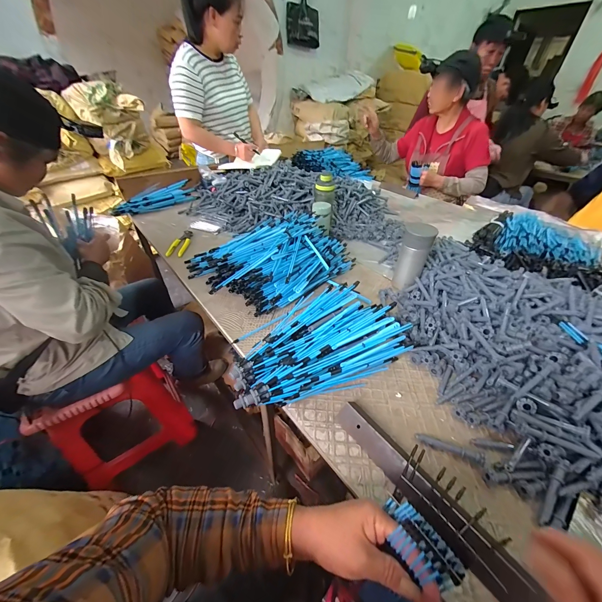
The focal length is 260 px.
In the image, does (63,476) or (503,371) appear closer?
(503,371)

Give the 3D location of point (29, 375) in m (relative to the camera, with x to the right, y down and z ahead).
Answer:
(-0.653, 0.178, 0.627)

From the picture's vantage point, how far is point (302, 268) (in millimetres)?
666

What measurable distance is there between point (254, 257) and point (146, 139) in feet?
5.759

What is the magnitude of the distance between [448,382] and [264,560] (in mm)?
400

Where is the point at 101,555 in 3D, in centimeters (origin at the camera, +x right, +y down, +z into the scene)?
(-16.9, 21.6, 22.1)

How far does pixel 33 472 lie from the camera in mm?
837

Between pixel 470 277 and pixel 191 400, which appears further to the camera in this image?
pixel 191 400

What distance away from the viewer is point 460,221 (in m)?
1.096

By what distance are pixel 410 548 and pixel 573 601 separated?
0.367ft

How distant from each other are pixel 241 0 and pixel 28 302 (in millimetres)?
1329

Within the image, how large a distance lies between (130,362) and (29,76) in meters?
1.756

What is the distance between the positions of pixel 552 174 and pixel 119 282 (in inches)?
107.93

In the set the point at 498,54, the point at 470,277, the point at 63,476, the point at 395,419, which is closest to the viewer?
the point at 395,419

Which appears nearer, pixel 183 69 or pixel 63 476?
pixel 63 476

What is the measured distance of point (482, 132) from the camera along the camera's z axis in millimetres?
1211

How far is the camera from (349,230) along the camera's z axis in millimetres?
946

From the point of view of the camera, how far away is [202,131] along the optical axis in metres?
1.220

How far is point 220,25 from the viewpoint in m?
1.035

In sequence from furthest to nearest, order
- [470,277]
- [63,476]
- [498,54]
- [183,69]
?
[498,54]
[183,69]
[63,476]
[470,277]

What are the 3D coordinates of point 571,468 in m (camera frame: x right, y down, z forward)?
(0.368, 0.227, 0.355)

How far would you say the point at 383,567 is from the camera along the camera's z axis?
0.802ft

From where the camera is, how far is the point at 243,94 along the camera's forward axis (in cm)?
126.6
